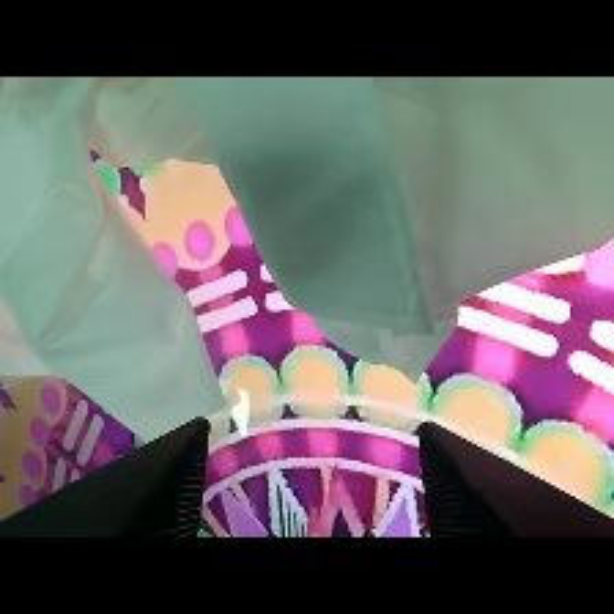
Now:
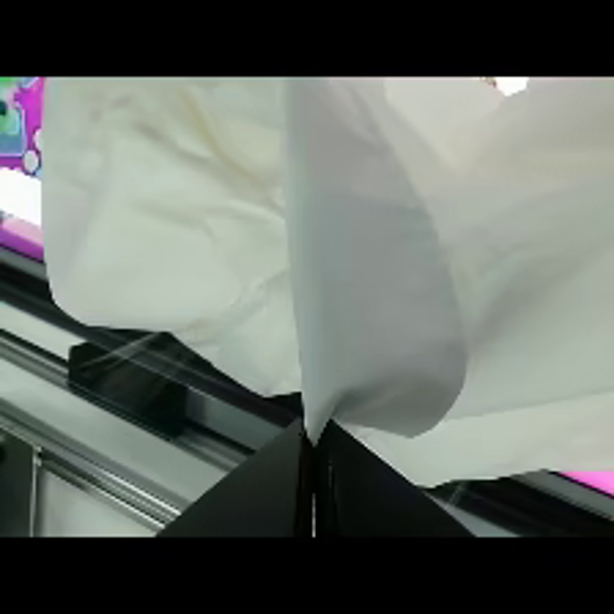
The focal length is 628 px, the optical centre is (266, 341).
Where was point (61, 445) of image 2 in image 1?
out of view
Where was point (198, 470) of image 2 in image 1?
out of view
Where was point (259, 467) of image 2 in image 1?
on the gripper
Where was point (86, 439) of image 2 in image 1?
out of view
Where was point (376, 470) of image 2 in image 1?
on the gripper
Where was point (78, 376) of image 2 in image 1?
out of view
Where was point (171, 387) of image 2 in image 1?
out of view
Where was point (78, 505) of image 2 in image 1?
out of view
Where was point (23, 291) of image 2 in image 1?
out of view
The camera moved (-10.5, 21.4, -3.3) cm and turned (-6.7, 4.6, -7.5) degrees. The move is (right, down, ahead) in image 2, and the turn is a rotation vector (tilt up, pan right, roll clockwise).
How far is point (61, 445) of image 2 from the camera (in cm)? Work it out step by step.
In image 1: out of view, so can't triangulate
Depth by eye ≈ 50.0 cm
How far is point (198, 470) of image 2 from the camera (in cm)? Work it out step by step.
In image 1: out of view, so can't triangulate
Depth by eye ≈ 44.2 cm
